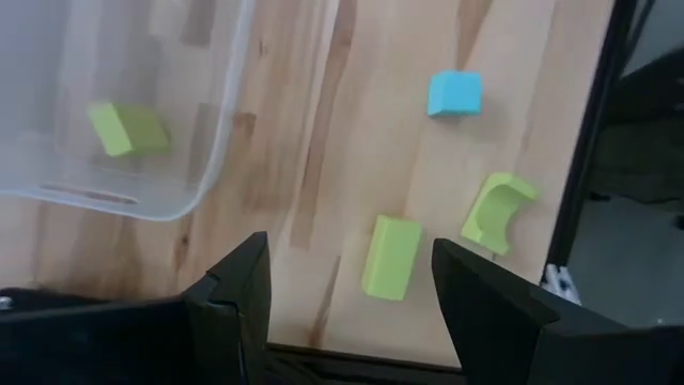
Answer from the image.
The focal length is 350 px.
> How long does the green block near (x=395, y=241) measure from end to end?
Measured along its longest side, the green block near (x=395, y=241) is about 0.064 m.
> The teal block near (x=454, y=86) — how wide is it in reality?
The width of the teal block near (x=454, y=86) is 0.037 m.
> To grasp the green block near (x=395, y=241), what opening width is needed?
The width across the green block near (x=395, y=241) works out to 0.035 m.
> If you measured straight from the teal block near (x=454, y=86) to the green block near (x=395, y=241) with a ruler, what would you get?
The distance from the teal block near (x=454, y=86) to the green block near (x=395, y=241) is 0.123 m.
